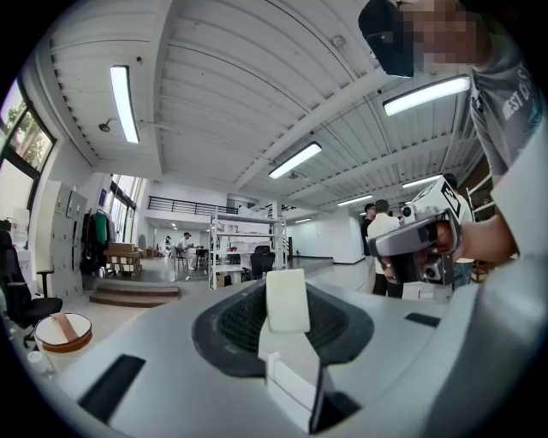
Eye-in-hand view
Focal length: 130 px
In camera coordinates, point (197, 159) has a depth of 236 centimeters.
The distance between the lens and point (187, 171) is 274 centimeters.
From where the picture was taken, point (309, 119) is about 151 centimeters away.
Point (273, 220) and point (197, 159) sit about 241 centimeters from each other.
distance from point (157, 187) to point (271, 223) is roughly 578 centimeters
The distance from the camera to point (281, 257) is 415 centimeters.
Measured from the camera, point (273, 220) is 361 centimeters away.
